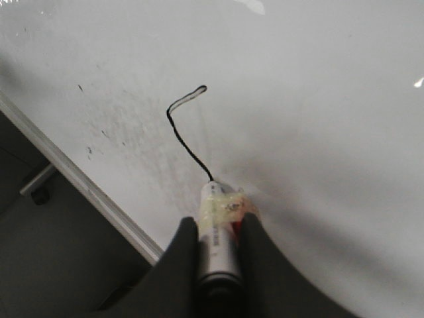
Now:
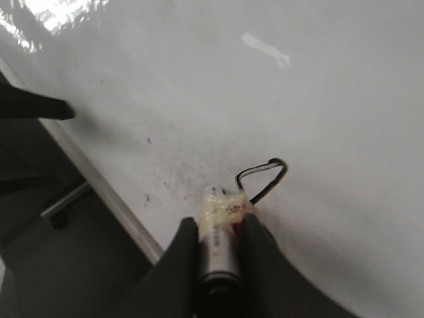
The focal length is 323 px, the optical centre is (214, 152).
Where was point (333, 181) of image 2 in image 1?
[256, 99]
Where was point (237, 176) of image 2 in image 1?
[167, 111]
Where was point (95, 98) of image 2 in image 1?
[21, 49]
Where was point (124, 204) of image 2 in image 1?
[70, 160]
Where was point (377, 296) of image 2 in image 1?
[307, 212]
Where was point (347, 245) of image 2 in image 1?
[275, 165]
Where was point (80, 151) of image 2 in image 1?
[19, 111]
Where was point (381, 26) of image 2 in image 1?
out of view
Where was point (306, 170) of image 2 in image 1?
[230, 93]
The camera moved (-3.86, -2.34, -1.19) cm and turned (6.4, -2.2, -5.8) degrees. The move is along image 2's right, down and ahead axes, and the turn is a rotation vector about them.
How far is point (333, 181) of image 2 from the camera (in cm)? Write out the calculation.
Same point in image 1: (256, 99)
Lens distortion: small
Corrected for the turn = (256, 99) rotated by (-6.4, 2.2, 5.8) degrees = (271, 140)
Disparity in x = 271 − 333 = -62 px
Pixels from centre = 271 − 214 = 57 px
Depth = (focal length × move right − pixels from centre × move ahead) ÷ disparity = (323 × (-3.86) − 57 × (-1.19)) ÷ (-62) = (-1246.78 − (-67.83)) ÷ (-62) = -1178.95 ÷ (-62) = 19.0 cm
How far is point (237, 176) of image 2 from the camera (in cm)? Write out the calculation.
Same point in image 1: (167, 111)
Lens distortion: small
Corrected for the turn = (167, 111) rotated by (-6.4, 2.2, 5.8) degrees = (182, 144)
Disparity in x = 182 − 237 = -55 px
Pixels from centre = 182 − 214 = -32 px
Depth = (focal length × move right − pixels from centre × move ahead) ÷ disparity = (323 × (-3.86) − (-32) × (-1.19)) ÷ (-55) = (-1246.78 − 38.08) ÷ (-55) = -1284.86 ÷ (-55) = 23.4 cm
